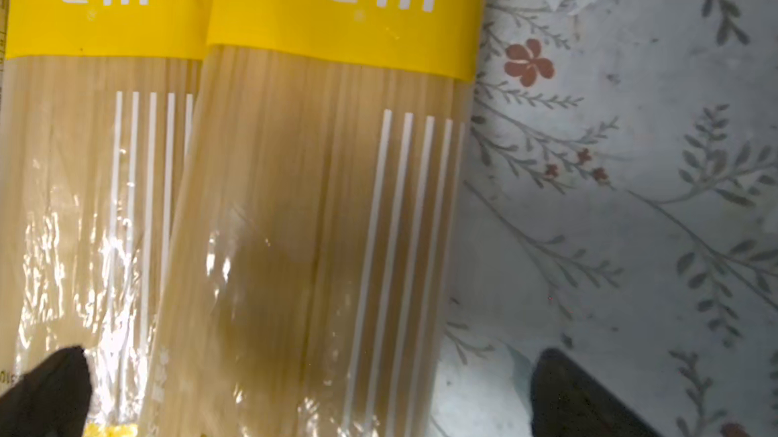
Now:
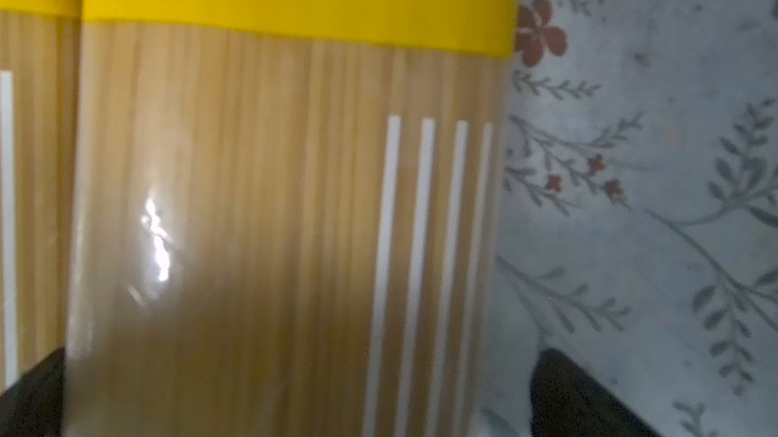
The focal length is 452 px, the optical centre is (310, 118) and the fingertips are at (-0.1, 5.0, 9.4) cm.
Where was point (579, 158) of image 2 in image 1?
[570, 151]
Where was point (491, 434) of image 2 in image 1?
[513, 367]
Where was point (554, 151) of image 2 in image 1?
[550, 147]
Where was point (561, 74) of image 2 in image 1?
[551, 91]
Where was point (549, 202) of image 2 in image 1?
[549, 184]
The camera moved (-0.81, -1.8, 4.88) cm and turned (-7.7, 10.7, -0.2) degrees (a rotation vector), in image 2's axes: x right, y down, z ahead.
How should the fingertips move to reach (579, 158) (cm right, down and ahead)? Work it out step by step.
Same point in image 1: (570, 151)
Lens distortion: small
Corrected for the turn = (570, 151) rotated by (7.7, -10.7, 0.2) degrees = (467, 90)
Shift in x = 467 − 579 = -112 px
Pixels from centre = 467 − 310 = 157 px
Depth = (focal length × move right − pixels from centre × move ahead) ÷ shift = (452 × (-0.81) − 157 × 4.88) ÷ (-112) = (-366.12 − 766.16) ÷ (-112) = -1132.28 ÷ (-112) = 10.1 cm
Right of the camera = (x − centre x) × depth ÷ focal length = (579 − 310) × 10.1 ÷ 452 = 6.0 cm
Down from the camera = (y − centre y) × depth ÷ focal length = (158 − 118) × 10.1 ÷ 452 = 0.9 cm
From the fingertips = (right, down, depth) − fingertips = (6.0, 0.9, 10.1) − (-0.1, 5.0, 9.4) = (6.1, -4.1, 0.7) cm
Would closing now pinch that exact spot? no
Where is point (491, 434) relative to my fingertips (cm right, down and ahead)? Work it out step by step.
Same point in image 1: (513, 367)
Lens distortion: small
Corrected for the turn = (513, 367) rotated by (7.7, -10.7, 0.2) degrees = (409, 281)
Shift in y = 281 − 434 = -153 px
Pixels from centre = 281 − 118 = 163 px
Depth = (focal length × move down − pixels from centre × move ahead) ÷ shift = (452 × (-1.8) − 163 × 4.88) ÷ (-153) = (-813.6 − 795.44) ÷ (-153) = -1609.04 ÷ (-153) = 10.5 cm
Right of the camera ≈ 4.2 cm
Down from the camera ≈ 6.9 cm
From the fingertips = (right, down, depth) − fingertips = (4.2, 6.9, 10.5) − (-0.1, 5.0, 9.4) = (4.3, 1.9, 1.1) cm
Would closing now pinch that exact spot? no
